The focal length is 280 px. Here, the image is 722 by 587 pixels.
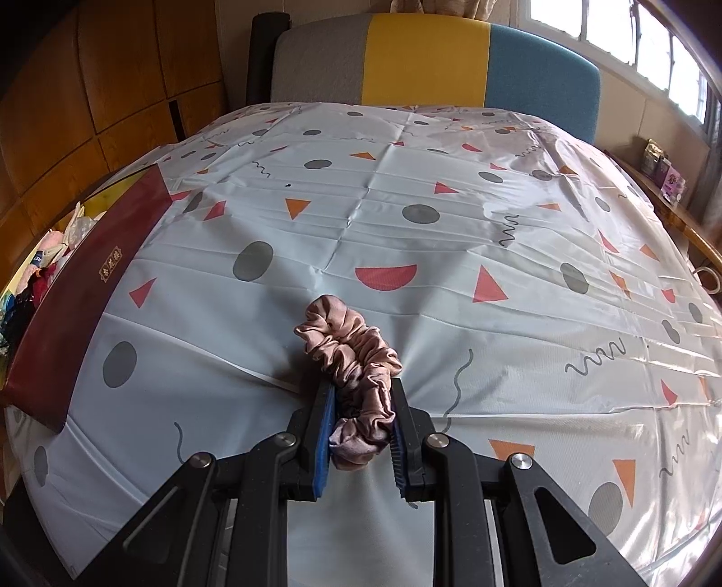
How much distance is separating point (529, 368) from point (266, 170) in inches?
12.33

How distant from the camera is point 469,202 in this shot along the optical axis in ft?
0.75

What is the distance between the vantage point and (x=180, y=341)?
13.5 centimetres

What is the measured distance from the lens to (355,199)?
0.23m

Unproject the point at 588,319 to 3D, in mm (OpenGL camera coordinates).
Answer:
(163, -3, -147)

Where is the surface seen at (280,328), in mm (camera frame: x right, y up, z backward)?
(-42, -7, -144)

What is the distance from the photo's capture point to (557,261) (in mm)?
183

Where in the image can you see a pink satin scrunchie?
[357, 366]

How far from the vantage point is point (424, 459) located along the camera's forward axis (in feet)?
0.25

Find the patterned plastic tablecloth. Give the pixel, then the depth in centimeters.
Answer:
[451,271], 17.2 centimeters

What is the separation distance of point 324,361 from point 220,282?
0.322 feet

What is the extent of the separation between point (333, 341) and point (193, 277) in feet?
0.40

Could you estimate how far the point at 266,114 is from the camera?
47.5 centimetres

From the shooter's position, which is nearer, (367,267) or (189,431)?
(189,431)

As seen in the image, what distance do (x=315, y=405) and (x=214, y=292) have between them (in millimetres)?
109

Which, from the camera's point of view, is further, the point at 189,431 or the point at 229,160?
the point at 229,160

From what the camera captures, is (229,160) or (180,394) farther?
(229,160)

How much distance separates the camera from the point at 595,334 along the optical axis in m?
0.14

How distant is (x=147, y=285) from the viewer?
6.41 inches
